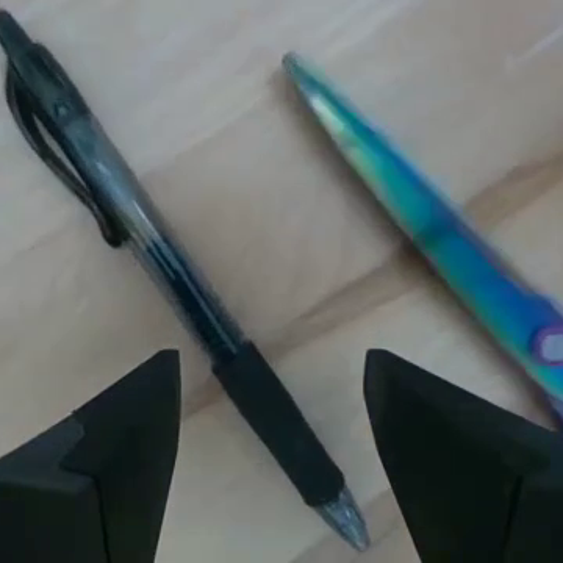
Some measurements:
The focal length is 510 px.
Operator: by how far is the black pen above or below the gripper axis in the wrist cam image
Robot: 5.5 centimeters up
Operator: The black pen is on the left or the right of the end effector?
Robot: Left
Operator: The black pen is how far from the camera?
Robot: 10.4 centimeters
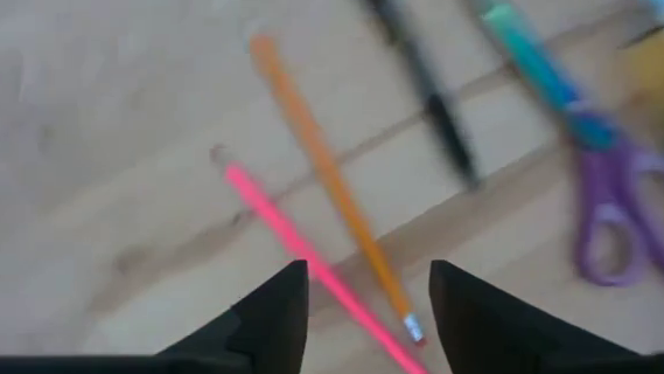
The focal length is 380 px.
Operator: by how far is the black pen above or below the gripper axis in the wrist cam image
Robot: 7.3 centimeters up
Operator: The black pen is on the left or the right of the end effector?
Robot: Right
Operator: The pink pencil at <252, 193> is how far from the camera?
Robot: 18.9 centimeters
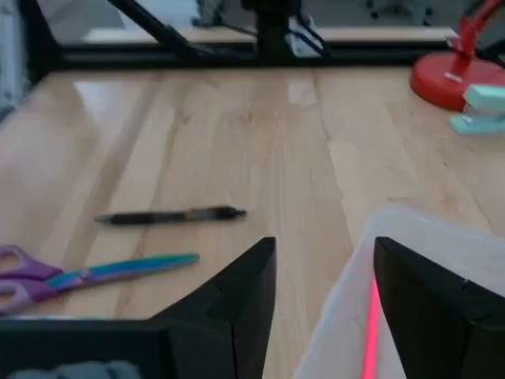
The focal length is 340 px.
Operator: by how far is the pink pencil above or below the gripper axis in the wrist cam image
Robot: 12.3 centimeters down
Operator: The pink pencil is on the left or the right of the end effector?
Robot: Right
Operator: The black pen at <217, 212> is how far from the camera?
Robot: 32.9 centimeters
